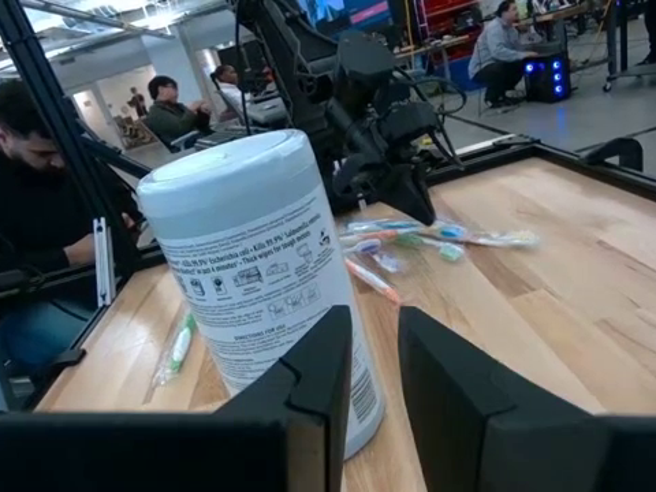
Of point x=528, y=53 and point x=488, y=248, the one in front from the camera's view is point x=488, y=248.
The vector from point x=93, y=171 to point x=558, y=246 has a length of 67.4 cm.
Comparing how far point x=93, y=171 and point x=69, y=398 are from the camera, the farther is point x=93, y=171.
Point x=499, y=122 and point x=558, y=246 differ in depth, and the closer of them is point x=558, y=246.
Measured point to point, point x=528, y=53 and point x=69, y=398 are 514.5 cm apart.
